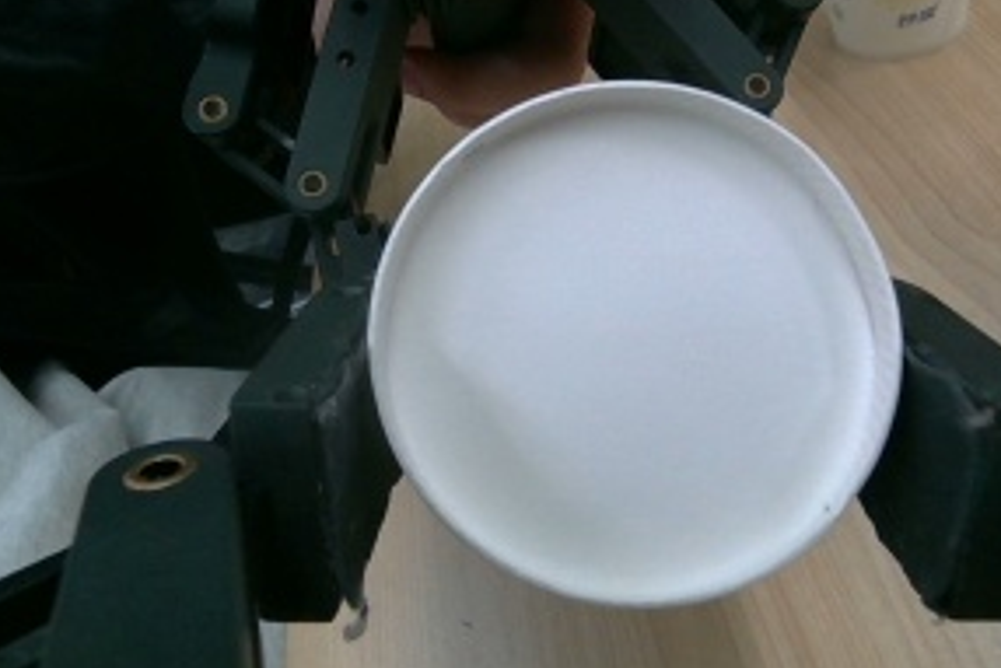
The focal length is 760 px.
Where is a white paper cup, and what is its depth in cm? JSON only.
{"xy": [638, 344], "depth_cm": 7.4}
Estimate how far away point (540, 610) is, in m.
0.220
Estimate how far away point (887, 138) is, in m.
0.290
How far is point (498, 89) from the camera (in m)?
0.179
